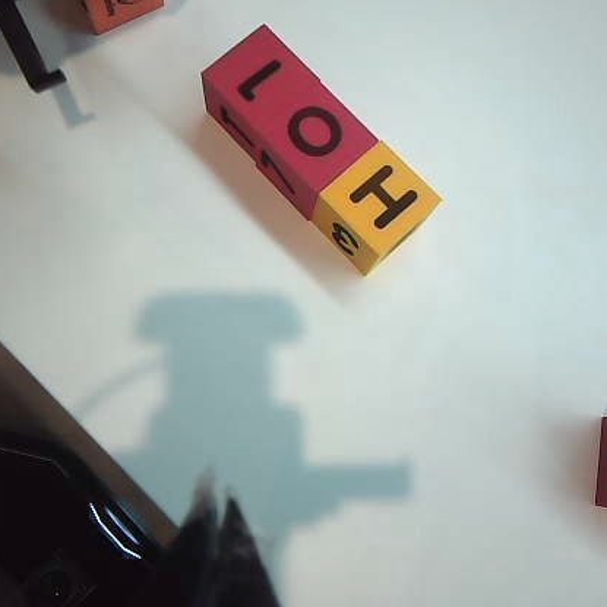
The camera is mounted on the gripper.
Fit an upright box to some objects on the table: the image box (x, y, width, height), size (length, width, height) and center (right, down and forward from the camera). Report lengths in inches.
1. yellow letter block: [313, 142, 129, 132]; [2.0, 1.9, 2.6]; [1.5, -1.9, 15.1] in
2. red letter block: [202, 26, 174, 193]; [3.7, 1.9, 2.6]; [-0.5, -3.9, 15.4] in

